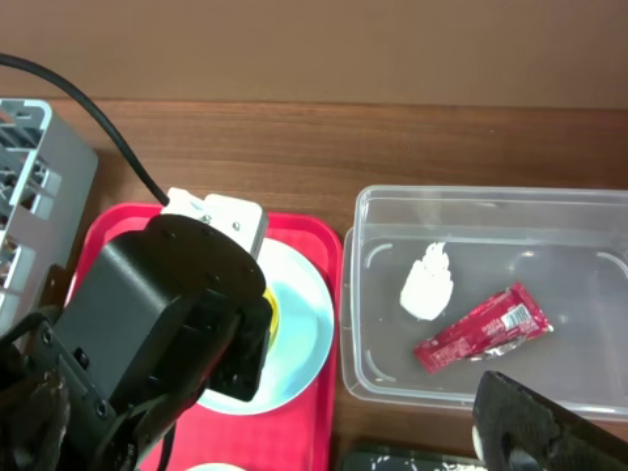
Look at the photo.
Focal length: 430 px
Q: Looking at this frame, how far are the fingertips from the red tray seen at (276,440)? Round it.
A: about 35 cm
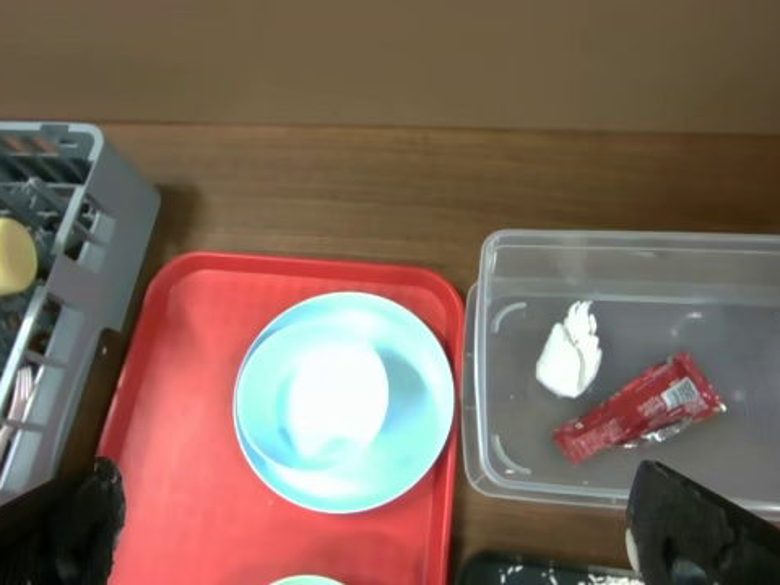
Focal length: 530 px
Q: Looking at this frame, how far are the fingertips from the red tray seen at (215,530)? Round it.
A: about 39 cm
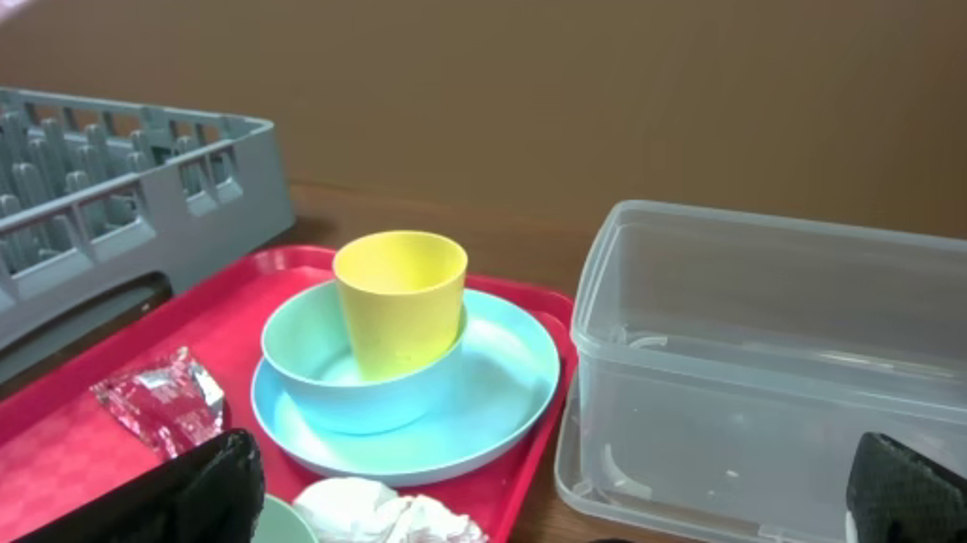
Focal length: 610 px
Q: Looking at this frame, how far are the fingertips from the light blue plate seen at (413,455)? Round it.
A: about 27 cm
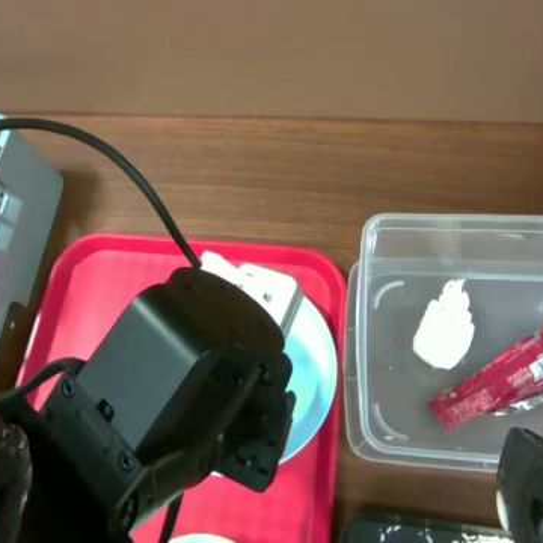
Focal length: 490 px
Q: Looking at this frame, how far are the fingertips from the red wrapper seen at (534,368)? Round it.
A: about 40 cm
